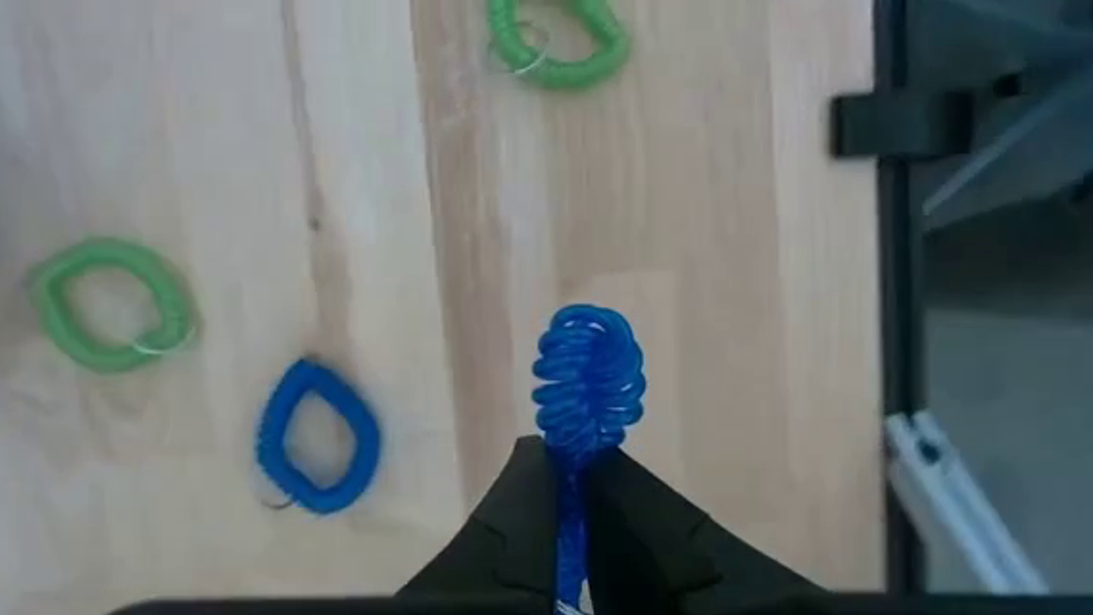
**Calling sorted(objects, key=lambda o: o.y) on pixel coordinates with y pointing down, which is first, the green keychain @ 100,252 or the blue keychain @ 310,377?**
The green keychain

**From the middle of the image, which direction, right or left, should a sideways sweep go so that it reaches the border having never met the blue keychain @ 310,377?**
Right

**Which direction, left or right, is a sideways-moving arm going if it passes over the blue keychain @ 310,377 before the green keychain @ 100,252?**
Left

